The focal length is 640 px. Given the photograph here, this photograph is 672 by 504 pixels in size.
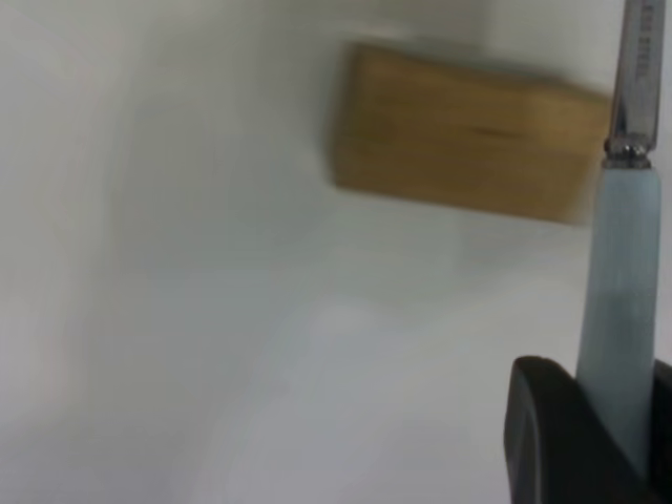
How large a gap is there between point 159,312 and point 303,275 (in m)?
0.048

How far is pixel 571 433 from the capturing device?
0.097 metres

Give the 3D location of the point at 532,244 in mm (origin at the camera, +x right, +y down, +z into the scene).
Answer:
(63, -5, 214)

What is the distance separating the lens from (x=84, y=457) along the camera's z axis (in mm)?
231

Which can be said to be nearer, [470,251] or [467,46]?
[467,46]

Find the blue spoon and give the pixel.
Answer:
(620, 305)

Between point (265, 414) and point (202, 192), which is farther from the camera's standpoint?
point (265, 414)

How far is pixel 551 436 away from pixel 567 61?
0.128 m

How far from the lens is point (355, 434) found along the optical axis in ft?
0.794

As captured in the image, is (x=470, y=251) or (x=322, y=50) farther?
(x=470, y=251)

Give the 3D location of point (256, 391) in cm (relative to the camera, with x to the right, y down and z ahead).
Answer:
(-3.0, 4.6, 22.7)

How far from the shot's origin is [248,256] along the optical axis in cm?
20.4

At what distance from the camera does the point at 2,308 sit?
0.661ft

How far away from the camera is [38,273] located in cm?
19.8

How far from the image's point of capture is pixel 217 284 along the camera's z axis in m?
0.207

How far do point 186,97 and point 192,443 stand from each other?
0.125 metres

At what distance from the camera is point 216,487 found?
0.804ft

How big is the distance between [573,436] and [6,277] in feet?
0.560
